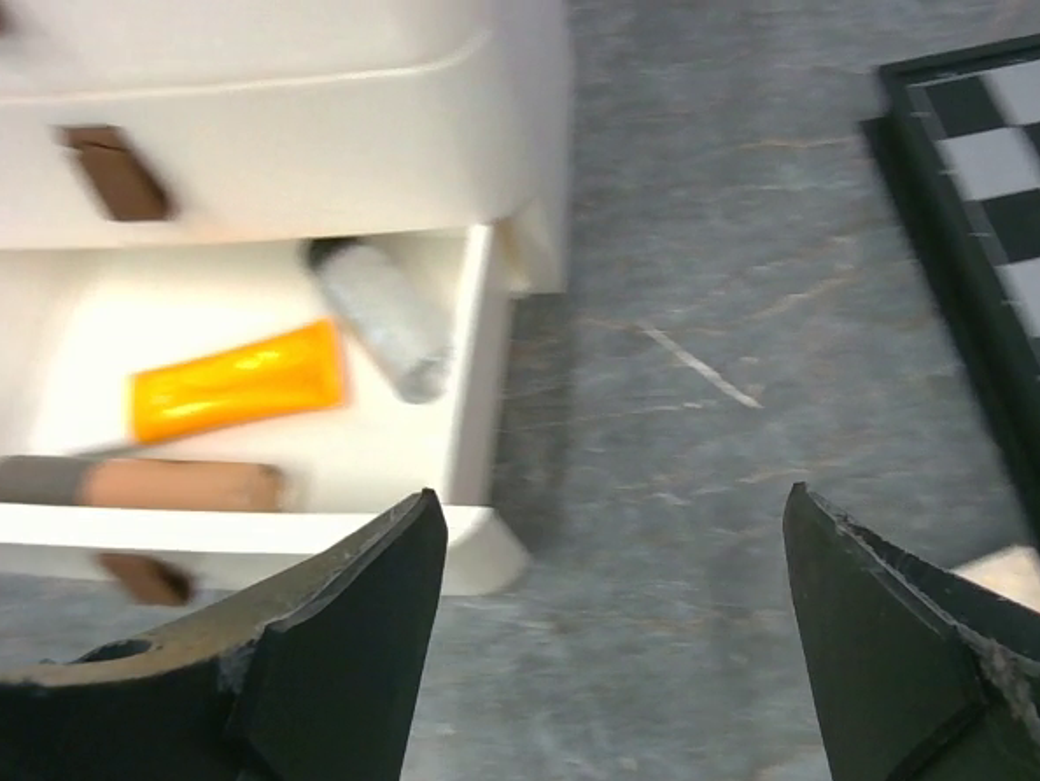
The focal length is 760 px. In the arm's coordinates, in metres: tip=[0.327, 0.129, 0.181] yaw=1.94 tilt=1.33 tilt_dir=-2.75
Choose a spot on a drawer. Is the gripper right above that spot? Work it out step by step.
Drawer: at (23, 328)
Going straight down, the gripper lands at: (652, 643)
Offset right in the image ≈ -0.286 m
Offset up in the image ≈ 0.139 m
Image right, in the arm's axes = (cos(yaw), sin(yaw)) = (cos(1.94), sin(1.94)) = (-0.361, 0.933)
Image up, in the arm's axes = (-sin(yaw), cos(yaw)) = (-0.933, -0.361)
Move = offset right × image right + offset up × image up = -0.286 × (-0.361, 0.933) + 0.139 × (-0.933, -0.361) = (-0.026, -0.317) m
New position = tip + move = (0.327, 0.129) + (-0.026, -0.317) = (0.301, -0.188) m
Length of the move = √((-0.026)² + (-0.317)²) = 0.318 m
Lined up (within 0.02 m)? 0.318 ≥ 0.02, so no
